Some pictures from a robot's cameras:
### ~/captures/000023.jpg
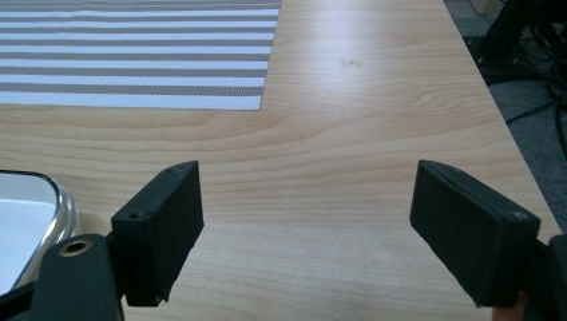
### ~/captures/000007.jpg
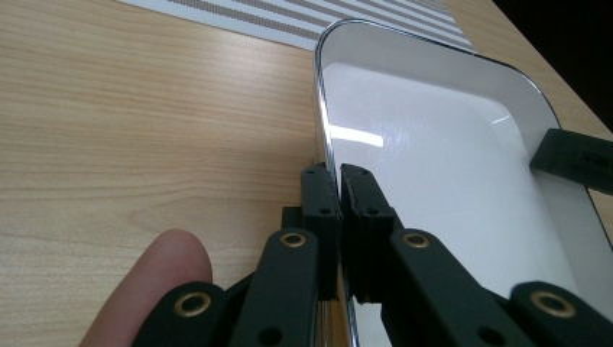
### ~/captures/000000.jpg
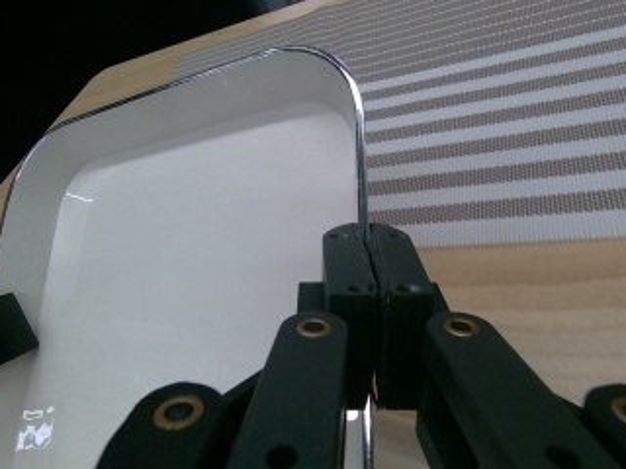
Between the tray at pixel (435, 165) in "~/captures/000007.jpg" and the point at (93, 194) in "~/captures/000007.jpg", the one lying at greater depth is the tray at pixel (435, 165) in "~/captures/000007.jpg".
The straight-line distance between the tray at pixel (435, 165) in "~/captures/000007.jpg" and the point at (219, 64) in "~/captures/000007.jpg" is 0.13m.
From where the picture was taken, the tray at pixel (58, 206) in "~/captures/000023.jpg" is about 0.14m away.
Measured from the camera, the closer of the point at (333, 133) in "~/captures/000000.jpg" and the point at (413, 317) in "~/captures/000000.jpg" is the point at (413, 317) in "~/captures/000000.jpg".
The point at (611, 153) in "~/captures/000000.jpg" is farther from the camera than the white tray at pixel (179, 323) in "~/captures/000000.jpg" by 0.05m.
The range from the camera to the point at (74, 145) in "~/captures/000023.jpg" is 0.20m.
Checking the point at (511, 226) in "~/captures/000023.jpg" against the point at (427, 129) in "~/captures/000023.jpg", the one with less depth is the point at (511, 226) in "~/captures/000023.jpg".
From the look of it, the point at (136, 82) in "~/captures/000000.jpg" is 0.52m from the camera.
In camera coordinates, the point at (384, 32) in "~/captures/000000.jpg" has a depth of 0.35m.
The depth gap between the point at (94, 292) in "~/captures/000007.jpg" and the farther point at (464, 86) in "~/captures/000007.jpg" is 0.09m.
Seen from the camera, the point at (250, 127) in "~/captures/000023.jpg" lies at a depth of 0.20m.
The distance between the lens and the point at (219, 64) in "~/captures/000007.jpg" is 0.18m.
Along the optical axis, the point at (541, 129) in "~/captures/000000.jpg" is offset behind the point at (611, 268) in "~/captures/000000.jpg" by 0.06m.
